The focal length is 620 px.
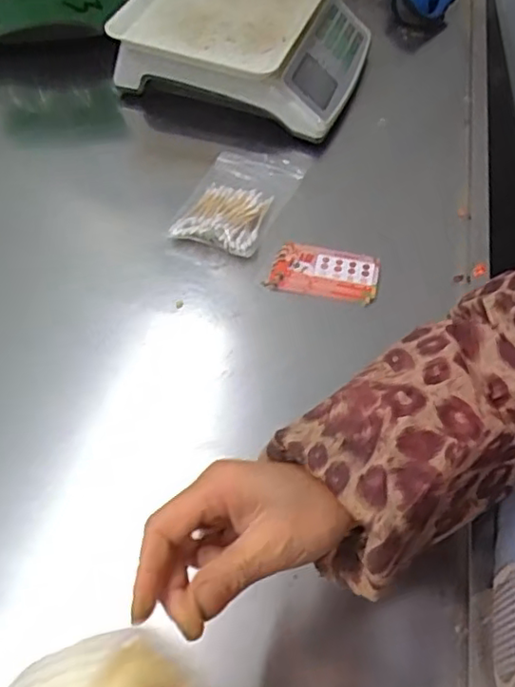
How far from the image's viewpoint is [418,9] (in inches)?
35.10

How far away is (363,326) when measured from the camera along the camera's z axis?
0.863 m

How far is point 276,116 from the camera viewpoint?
0.754 meters

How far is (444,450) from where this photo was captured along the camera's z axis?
317mm

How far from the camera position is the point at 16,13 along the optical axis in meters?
0.782

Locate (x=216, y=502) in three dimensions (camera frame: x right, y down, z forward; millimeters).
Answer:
(-20, 76, 295)

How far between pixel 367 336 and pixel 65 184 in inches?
19.24

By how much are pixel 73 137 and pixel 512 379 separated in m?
0.709

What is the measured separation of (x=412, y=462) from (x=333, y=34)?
2.150ft

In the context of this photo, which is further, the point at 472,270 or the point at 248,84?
the point at 248,84

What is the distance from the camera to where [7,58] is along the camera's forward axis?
80.6 centimetres

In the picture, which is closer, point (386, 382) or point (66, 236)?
point (386, 382)

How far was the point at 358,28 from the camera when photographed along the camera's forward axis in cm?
83.3

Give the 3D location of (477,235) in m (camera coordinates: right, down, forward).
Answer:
(0.235, -0.115, 0.666)

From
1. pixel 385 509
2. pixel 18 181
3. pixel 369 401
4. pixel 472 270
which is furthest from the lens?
pixel 18 181

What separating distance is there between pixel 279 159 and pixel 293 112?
59 mm

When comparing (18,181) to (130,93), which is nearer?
(130,93)

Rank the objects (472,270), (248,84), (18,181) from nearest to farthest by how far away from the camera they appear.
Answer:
(472,270)
(248,84)
(18,181)

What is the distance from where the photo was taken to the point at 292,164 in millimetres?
730

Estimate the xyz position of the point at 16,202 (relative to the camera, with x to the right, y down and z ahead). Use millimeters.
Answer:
(-355, -207, 917)

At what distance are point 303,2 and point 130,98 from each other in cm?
24.9

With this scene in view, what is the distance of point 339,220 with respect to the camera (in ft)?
2.459

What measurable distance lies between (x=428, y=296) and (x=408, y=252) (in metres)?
0.077
